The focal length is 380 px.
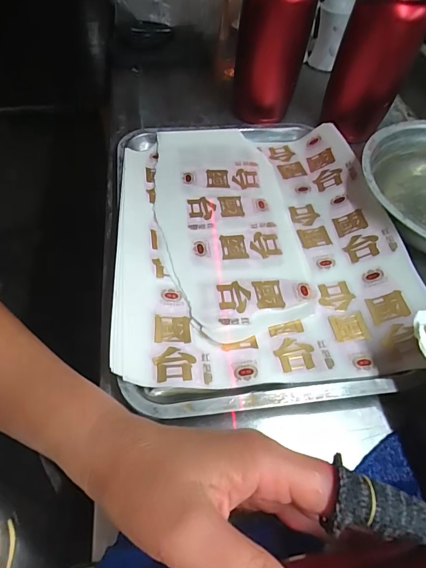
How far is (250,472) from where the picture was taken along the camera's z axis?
0.565 feet

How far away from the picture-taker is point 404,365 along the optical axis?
317mm

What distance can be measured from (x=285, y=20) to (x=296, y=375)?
0.39 m

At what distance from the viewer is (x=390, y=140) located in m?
0.44

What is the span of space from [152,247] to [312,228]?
172 mm

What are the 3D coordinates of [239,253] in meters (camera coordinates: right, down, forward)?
(0.026, -0.030, 0.382)

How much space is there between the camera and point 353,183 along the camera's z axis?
1.377 feet

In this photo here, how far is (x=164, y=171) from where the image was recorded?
44.3 cm

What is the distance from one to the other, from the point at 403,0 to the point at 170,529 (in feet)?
1.65

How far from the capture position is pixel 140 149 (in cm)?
45.9

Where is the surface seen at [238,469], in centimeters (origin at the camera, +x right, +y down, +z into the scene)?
(1.1, 8.0, 17.2)

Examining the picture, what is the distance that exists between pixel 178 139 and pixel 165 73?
7.96 inches

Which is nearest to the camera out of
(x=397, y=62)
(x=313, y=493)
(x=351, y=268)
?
(x=313, y=493)

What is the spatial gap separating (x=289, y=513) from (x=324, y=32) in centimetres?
65.0

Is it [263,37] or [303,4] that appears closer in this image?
[303,4]

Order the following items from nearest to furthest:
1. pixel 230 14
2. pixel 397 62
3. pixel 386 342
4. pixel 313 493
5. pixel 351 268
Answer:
pixel 313 493 → pixel 386 342 → pixel 351 268 → pixel 397 62 → pixel 230 14

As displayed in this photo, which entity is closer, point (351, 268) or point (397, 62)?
point (351, 268)

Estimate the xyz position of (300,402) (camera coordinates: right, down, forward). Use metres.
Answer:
(0.065, 0.088, 0.294)

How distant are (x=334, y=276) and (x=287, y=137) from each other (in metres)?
0.21

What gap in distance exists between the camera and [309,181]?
44.7cm

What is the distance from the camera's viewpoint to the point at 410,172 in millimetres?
450

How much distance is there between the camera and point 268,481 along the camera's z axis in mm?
173

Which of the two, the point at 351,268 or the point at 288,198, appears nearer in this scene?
the point at 351,268
